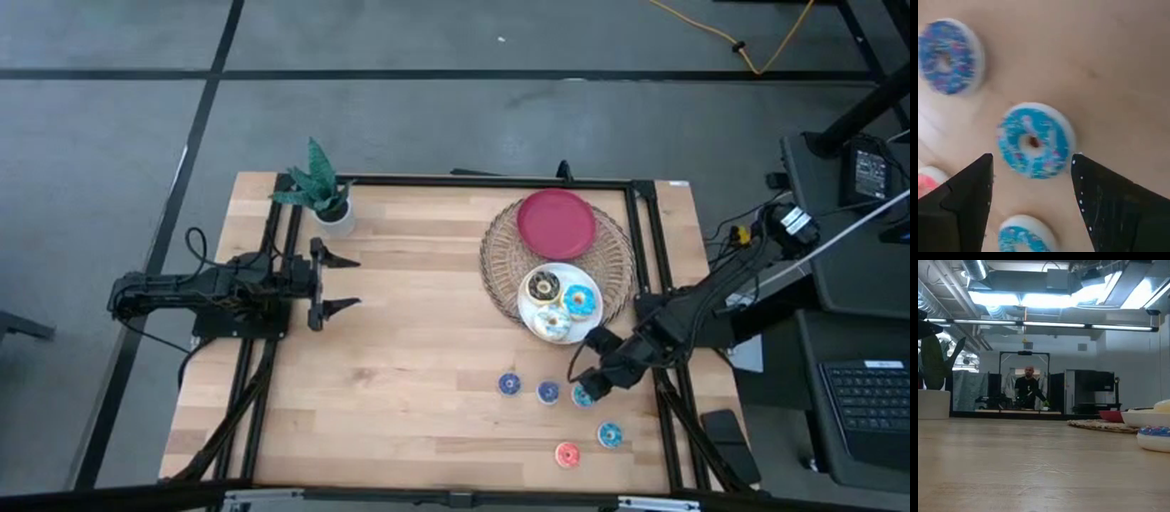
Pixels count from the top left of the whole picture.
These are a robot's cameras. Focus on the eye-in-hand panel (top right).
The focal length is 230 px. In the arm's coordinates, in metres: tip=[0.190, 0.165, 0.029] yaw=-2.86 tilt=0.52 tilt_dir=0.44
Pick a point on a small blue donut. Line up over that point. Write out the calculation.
Small blue donut: pixel (1034, 140)
Going straight down, the gripper lands at: (1052, 146)
Offset right in the image: about -0.013 m
Offset up in the image: about -0.001 m
Image right, in the arm's axes = (cos(yaw), sin(yaw)) = (cos(-2.86), sin(-2.86)) = (-0.961, -0.278)
Image up, in the arm's axes = (-sin(yaw), cos(yaw)) = (0.278, -0.961)
Move = offset right * image right + offset up * image up = -0.013 * (-0.961, -0.278) + (-0.001) * (0.278, -0.961) = (0.012, 0.005) m
New position = tip + move = (0.190, 0.165) + (0.012, 0.005) = (0.202, 0.170) m
Distance to move = sqrt(0.012^2 + 0.005^2) = 0.013 m
Already lined up (within 0.02 m)? 0.013 < 0.02, so yes
